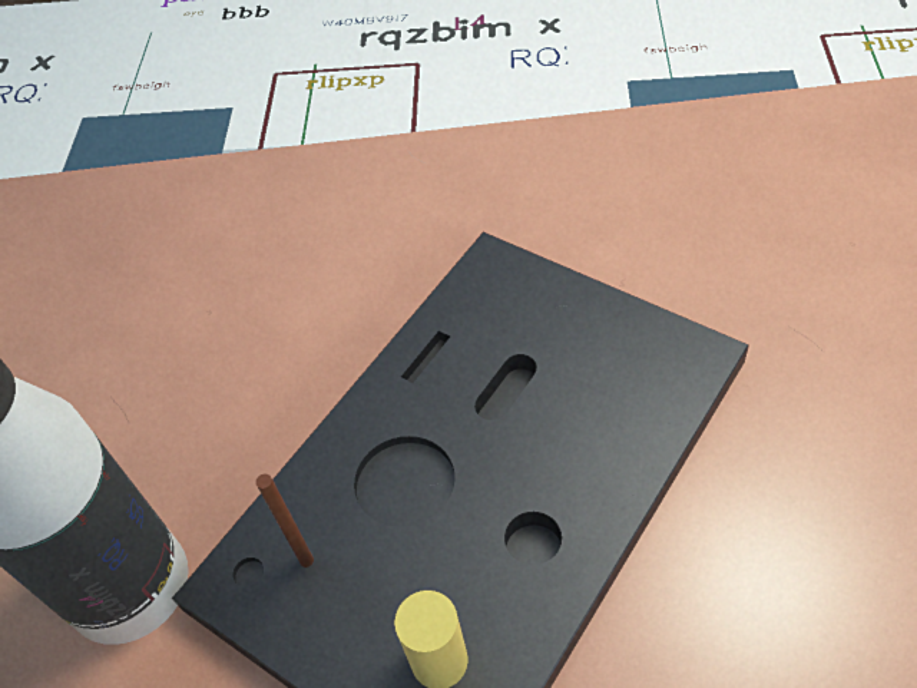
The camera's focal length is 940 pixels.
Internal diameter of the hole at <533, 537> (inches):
0.8
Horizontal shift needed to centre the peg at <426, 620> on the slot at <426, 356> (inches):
4.6
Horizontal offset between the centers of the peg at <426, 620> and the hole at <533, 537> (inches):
2.0
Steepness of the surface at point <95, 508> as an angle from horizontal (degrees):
90
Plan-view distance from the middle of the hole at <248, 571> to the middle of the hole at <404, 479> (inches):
2.4
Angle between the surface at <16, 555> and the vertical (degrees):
0
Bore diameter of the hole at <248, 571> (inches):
0.4
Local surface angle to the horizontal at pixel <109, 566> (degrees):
90
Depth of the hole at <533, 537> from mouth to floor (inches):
0.4
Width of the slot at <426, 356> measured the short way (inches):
0.2
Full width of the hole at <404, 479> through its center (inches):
1.4
